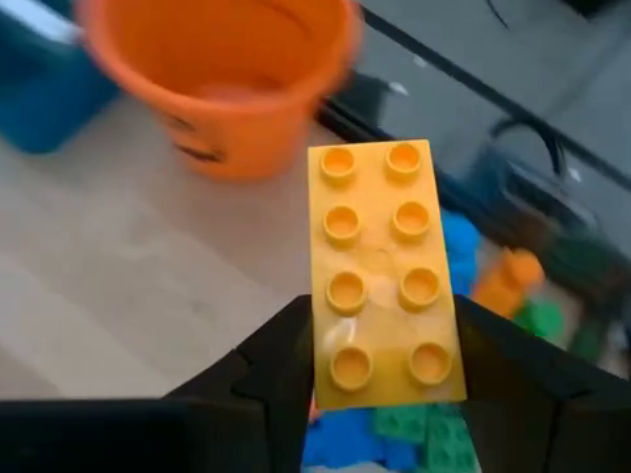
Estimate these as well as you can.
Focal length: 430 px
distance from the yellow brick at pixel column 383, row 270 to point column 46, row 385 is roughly 11.7 in
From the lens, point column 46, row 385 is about 11.7 in away.
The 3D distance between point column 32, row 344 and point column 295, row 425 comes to 12.0 in.
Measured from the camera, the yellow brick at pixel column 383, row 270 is 3.8 in away.
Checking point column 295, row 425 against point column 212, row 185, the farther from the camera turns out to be point column 212, row 185.
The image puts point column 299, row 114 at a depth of 10.8 in.
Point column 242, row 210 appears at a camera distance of 14.4 in.
